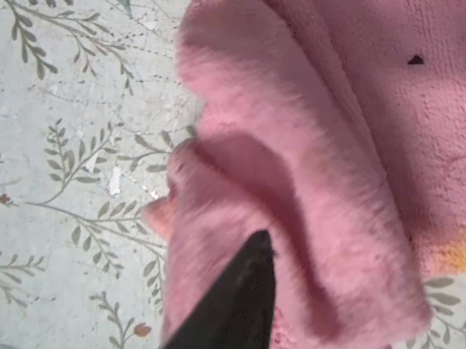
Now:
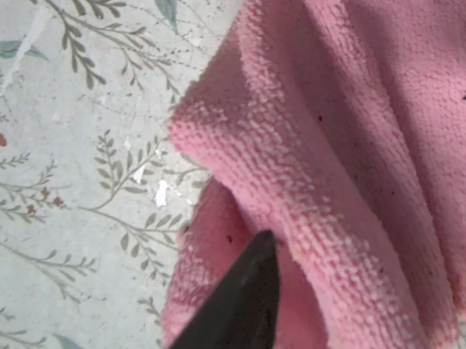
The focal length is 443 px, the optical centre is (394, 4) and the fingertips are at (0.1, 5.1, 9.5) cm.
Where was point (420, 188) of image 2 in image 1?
[375, 149]
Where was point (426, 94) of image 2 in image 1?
[375, 61]
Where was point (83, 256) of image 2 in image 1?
[31, 255]
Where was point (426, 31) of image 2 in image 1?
[372, 1]
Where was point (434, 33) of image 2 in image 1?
[379, 3]
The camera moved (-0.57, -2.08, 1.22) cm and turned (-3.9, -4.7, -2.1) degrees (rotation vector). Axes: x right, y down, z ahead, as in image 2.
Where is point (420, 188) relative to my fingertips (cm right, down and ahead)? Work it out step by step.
Same point in image 1: (375, 149)
Lens distortion: small
Without the rotation = (375, 149) rotated by (3.9, 4.7, 2.1) degrees = (407, 116)
Parallax in y = 116 - 188 = -72 px
Pixels from centre = 116 - 4 = 112 px
Depth = (focal length × move down - pixels from centre × move ahead) / parallax = (443 × (-2.08) - 112 × 1.22) / (-72) = (-921.44 - 136.64) / (-72) = -1058.08 / (-72) = 14.7 cm
Right of the camera ≈ 0.9 cm
Down from the camera ≈ 5.7 cm
Offset = (right, down, depth) - fingertips = (0.9, 5.7, 14.7) - (0.1, 5.1, 9.5) = (0.8, 0.6, 5.2) cm
Is that point where the fingertips would close? no
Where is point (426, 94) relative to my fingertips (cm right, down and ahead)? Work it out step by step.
Same point in image 1: (375, 61)
Lens distortion: small
Without the rotation = (375, 61) rotated by (3.9, 4.7, 2.1) degrees = (410, 30)
Parallax in y = 30 - 94 = -64 px
Pixels from centre = 30 - 4 = 26 px
Depth = (focal length × move down - pixels from centre × move ahead) / parallax = (443 × (-2.08) - 26 × 1.22) / (-64) = (-921.44 - 31.72) / (-64) = -953.16 / (-64) = 14.9 cm
Right of the camera ≈ 1.1 cm
Down from the camera ≈ 2.8 cm
Offset = (right, down, depth) - fingertips = (1.1, 2.8, 14.9) - (0.1, 5.1, 9.5) = (1.0, -2.3, 5.4) cm
Is that point where the fingertips would close? no
